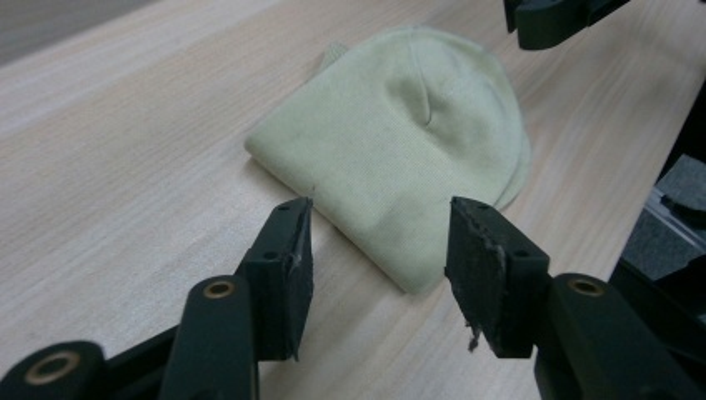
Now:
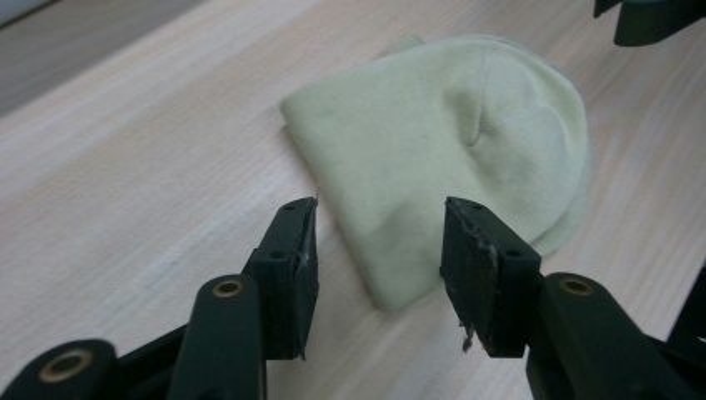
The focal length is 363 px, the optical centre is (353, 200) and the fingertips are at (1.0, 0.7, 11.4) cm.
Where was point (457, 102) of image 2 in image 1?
[401, 90]
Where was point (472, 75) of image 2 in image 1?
[404, 63]
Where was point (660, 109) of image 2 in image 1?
[582, 115]
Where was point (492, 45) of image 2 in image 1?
[410, 33]
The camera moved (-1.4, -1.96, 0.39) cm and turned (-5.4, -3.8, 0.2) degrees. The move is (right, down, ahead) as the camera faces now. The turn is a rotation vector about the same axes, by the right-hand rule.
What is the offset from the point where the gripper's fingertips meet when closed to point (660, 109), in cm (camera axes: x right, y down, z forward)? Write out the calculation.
Same point in image 1: (582, 115)
Lens distortion: small
With the camera's turn undone = (582, 115) rotated by (5.4, 3.8, -0.2) degrees = (624, 72)
Shift in y = 72 - 109 = -37 px
Pixels from centre = 72 - 200 = -128 px
Depth = (focal length * move down - pixels from centre * move ahead) / shift = (363 * (-1.96) - (-128) * 0.39) / (-37) = (-711.48 - (-49.92)) / (-37) = -661.56 / (-37) = 17.9 cm
Right of the camera ~ 15.3 cm
Down from the camera ~ -4.6 cm
Offset = (right, down, depth) - fingertips = (15.3, -4.6, 17.9) - (1.0, 0.7, 11.4) = (14.3, -5.3, 6.5) cm
Between the fingers? no
